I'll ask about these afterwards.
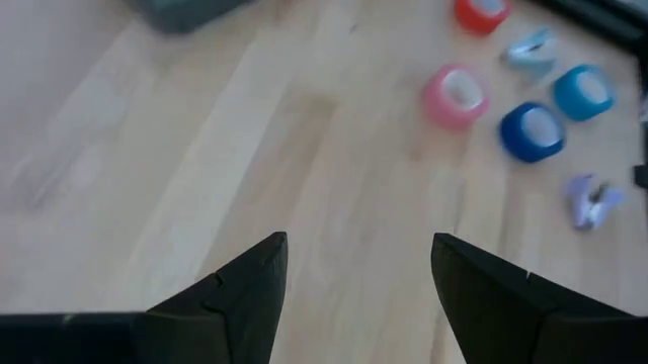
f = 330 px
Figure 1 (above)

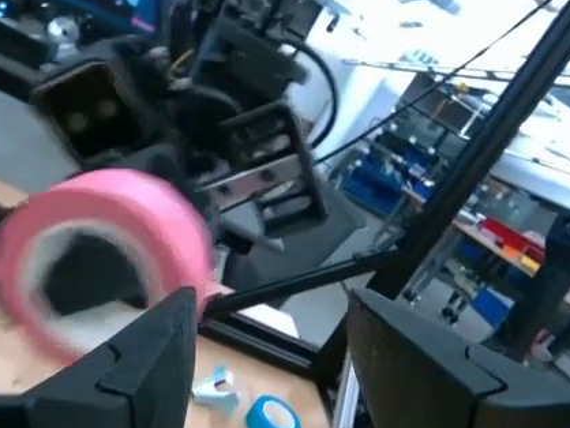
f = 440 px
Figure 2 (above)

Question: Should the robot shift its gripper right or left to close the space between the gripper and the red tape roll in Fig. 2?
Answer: left

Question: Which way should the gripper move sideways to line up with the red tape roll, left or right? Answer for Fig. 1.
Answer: right

